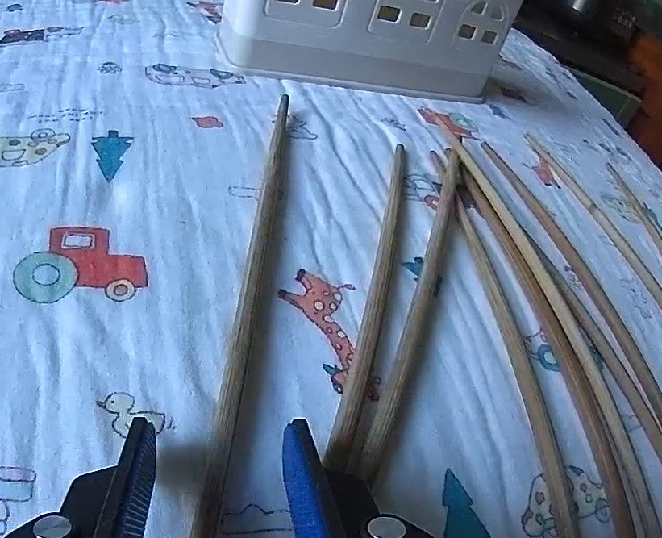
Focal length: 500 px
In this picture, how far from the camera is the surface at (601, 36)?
roughly 897 millimetres
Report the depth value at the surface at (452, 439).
roughly 154 millimetres
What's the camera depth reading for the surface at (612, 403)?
roughly 176 millimetres
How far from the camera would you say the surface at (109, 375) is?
roughly 130 millimetres
